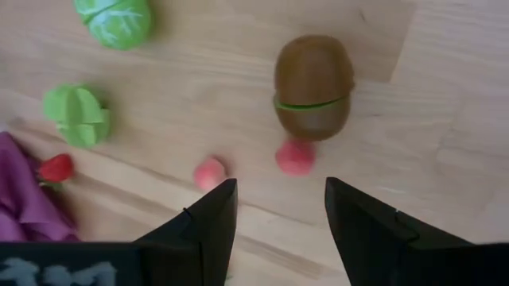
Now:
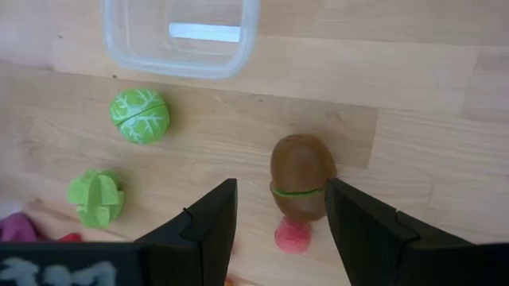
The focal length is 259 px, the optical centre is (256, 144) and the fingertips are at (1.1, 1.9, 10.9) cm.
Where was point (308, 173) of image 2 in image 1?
[321, 81]
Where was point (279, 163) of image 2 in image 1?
[285, 70]
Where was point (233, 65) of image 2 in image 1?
out of view
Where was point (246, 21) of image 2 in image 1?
out of view
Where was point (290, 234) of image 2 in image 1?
[293, 155]
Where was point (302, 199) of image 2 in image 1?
[312, 114]
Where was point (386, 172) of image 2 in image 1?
[410, 88]
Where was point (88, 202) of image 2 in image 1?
[67, 118]
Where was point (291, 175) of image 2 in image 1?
[300, 85]
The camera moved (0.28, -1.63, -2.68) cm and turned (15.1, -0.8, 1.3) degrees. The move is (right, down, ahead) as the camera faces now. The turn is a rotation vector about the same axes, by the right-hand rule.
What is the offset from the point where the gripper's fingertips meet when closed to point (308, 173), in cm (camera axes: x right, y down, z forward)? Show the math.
Match in image 1: (321, 81)
Lens distortion: small
Without the rotation = (321, 81) rotated by (-15.1, 0.8, -1.3) degrees = (322, 149)
Parallax in y = 149 - 173 = -24 px
Pixels from centre = 149 - 144 = 5 px
Depth = (focal length × move down - pixels from centre × move ahead) / parallax = (259 × (-1.63) - 5 × (-2.68)) / (-24) = (-422.17 - (-13.4)) / (-24) = -408.77 / (-24) = 17.0 cm
Right of the camera = (x - centre x) × depth / focal length = (308 - 256) × 17.0 / 259 = 3.4 cm
Down from the camera = (y - centre y) × depth / focal length = (173 - 144) × 17.0 / 259 = 1.9 cm
Offset = (right, down, depth) - fingertips = (3.4, 1.9, 17.0) - (1.1, 1.9, 10.9) = (2.3, 0.0, 6.1) cm
Between the fingers? no
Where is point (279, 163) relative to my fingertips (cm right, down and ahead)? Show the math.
Match in image 1: (285, 70)
Lens distortion: small
Without the rotation = (285, 70) rotated by (-15.1, 0.8, -1.3) degrees = (287, 139)
Parallax in y = 139 - 163 = -24 px
Pixels from centre = 139 - 144 = -5 px
Depth = (focal length × move down - pixels from centre × move ahead) / parallax = (259 × (-1.63) - (-5) × (-2.68)) / (-24) = (-422.17 - 13.4) / (-24) = -435.57 / (-24) = 18.1 cm
Right of the camera = (x - centre x) × depth / focal length = (279 - 256) × 18.1 / 259 = 1.6 cm
Down from the camera = (y - centre y) × depth / focal length = (163 - 144) × 18.1 / 259 = 1.3 cm
Offset = (right, down, depth) - fingertips = (1.6, 1.3, 18.1) - (1.1, 1.9, 10.9) = (0.5, -0.6, 7.2) cm
Between the fingers? no
